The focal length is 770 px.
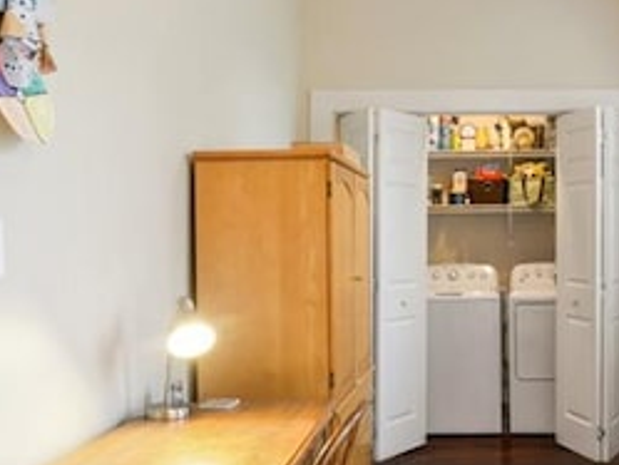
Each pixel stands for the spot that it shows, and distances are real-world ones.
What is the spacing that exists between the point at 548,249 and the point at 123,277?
3393mm

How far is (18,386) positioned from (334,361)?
1084 mm

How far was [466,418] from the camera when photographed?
4502 mm

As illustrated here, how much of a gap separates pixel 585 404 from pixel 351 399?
166 centimetres

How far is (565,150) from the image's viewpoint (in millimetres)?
4108

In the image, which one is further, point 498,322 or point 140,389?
point 498,322

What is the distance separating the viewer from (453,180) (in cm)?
499

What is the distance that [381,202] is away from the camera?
4064 millimetres

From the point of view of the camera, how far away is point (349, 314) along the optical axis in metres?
2.97

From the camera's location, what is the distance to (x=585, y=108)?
13.1 ft

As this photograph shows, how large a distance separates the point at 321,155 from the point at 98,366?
3.15 feet

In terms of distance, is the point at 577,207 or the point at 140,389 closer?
the point at 140,389

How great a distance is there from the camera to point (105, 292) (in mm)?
2208

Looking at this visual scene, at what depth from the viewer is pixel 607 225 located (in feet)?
12.6

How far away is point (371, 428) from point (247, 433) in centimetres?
198

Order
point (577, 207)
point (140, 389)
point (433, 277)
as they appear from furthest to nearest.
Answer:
point (433, 277), point (577, 207), point (140, 389)

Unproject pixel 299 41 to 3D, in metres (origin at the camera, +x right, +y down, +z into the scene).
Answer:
(-0.03, -1.07, 4.39)

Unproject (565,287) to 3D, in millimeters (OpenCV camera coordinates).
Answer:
(1444, 311, 4144)

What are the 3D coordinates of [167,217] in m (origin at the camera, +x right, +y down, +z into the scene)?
(-0.43, -0.05, 2.60)

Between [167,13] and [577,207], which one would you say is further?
[577,207]

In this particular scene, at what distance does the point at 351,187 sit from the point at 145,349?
1.06 meters

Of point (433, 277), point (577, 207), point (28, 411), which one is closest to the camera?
point (28, 411)

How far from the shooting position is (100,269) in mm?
2181
